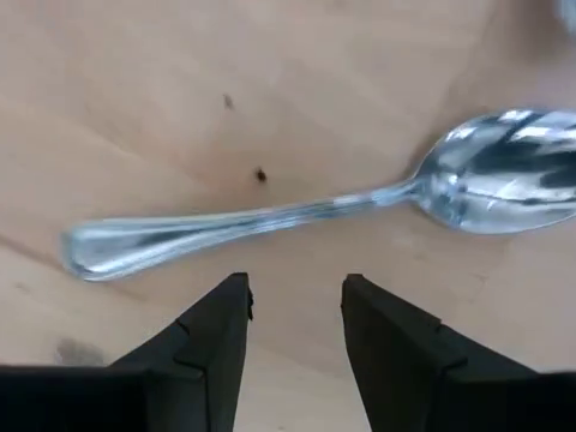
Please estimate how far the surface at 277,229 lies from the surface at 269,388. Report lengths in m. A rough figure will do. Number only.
0.06

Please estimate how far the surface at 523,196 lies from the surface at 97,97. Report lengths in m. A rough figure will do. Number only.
0.14

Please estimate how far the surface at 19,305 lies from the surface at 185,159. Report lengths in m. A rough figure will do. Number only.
0.08

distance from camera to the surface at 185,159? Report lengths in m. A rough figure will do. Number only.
0.13

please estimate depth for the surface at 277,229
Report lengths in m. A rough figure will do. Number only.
0.13

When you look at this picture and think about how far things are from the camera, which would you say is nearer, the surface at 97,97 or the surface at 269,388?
surface at 97,97

